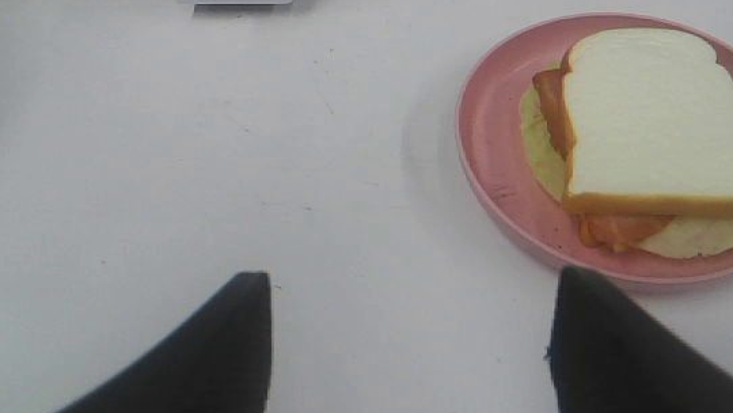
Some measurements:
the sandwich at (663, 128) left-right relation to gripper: Right.
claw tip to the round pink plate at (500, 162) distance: 31.3 cm.
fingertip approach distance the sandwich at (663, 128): 25.6 cm.
